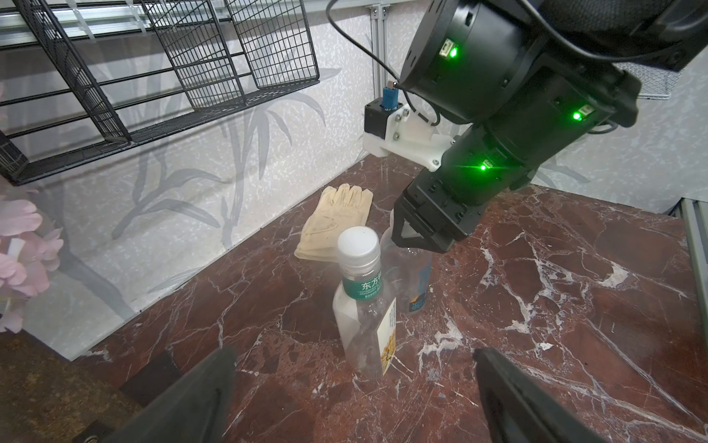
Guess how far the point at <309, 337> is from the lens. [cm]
About 38.1 centimetres.
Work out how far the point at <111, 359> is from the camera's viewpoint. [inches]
About 15.3 inches.
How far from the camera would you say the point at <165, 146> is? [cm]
About 43.7 centimetres.
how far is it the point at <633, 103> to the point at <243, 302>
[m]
About 0.509 metres.
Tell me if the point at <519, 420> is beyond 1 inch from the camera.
Yes.
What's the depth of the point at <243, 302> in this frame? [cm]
About 44.2 centimetres.
